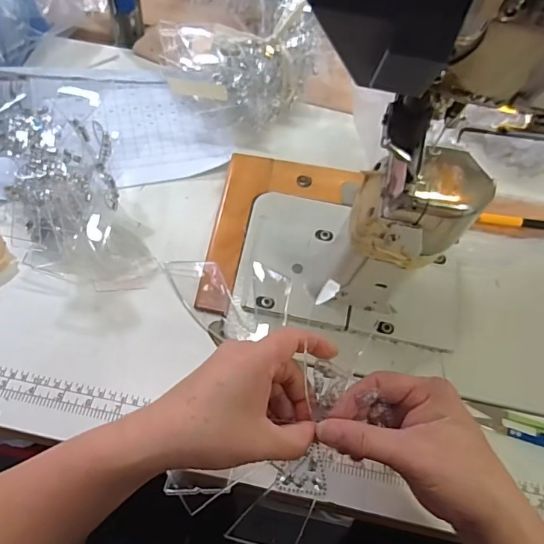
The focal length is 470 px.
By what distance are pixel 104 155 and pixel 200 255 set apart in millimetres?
137

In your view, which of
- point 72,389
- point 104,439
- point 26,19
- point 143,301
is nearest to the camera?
point 104,439

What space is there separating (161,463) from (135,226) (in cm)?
29.4

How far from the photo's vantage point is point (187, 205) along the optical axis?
522 mm

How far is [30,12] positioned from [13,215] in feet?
0.931

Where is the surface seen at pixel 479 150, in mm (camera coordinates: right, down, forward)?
(252, -146, 612)

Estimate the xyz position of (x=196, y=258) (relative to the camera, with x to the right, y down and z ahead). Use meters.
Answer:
(-0.078, -0.012, 0.480)

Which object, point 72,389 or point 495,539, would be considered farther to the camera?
point 72,389

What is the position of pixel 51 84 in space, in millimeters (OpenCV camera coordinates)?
(-277, -233, 583)

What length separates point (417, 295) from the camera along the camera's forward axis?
18.67 inches

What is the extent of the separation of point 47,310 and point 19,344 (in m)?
0.040

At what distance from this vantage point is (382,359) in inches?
17.32

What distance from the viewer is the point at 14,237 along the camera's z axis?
1.519 feet

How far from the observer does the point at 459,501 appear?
26.8 cm

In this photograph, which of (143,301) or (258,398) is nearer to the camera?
(258,398)

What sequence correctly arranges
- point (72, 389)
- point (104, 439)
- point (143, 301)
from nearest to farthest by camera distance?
point (104, 439) → point (72, 389) → point (143, 301)

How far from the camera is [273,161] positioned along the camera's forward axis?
1.732 ft

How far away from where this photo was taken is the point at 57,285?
0.448m

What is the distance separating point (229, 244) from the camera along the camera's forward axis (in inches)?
18.93

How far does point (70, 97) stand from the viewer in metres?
0.586

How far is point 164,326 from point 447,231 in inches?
10.03

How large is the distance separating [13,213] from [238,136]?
27.5cm

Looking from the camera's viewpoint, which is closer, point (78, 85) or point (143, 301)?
point (143, 301)
